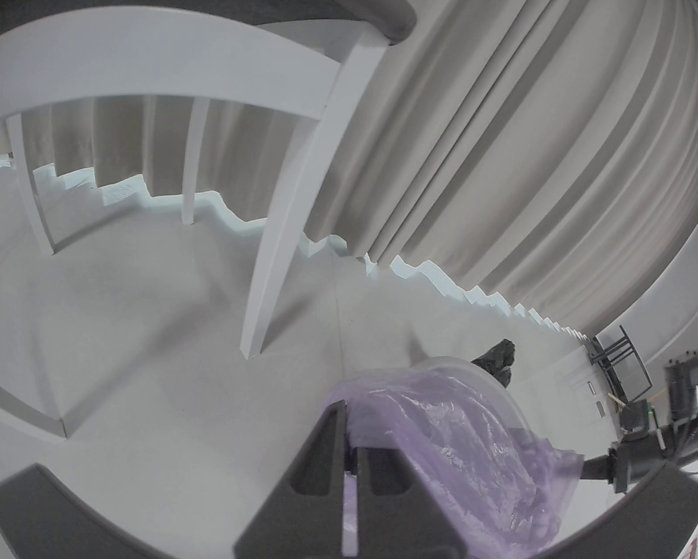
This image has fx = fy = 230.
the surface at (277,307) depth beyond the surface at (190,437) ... 22.2 cm
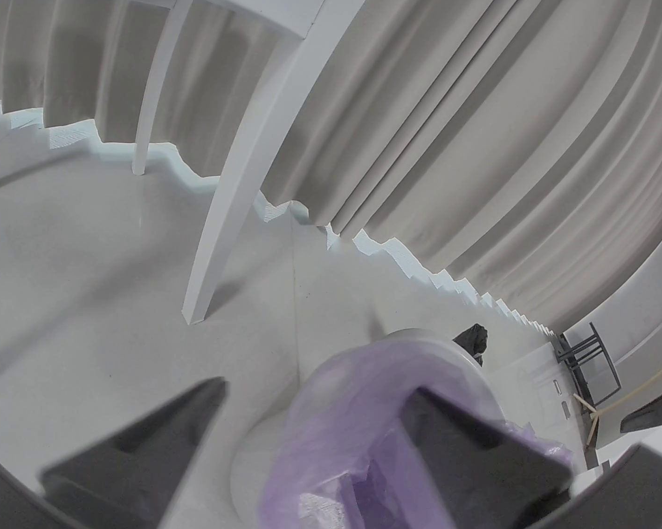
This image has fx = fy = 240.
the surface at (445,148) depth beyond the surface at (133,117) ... 19.0 cm
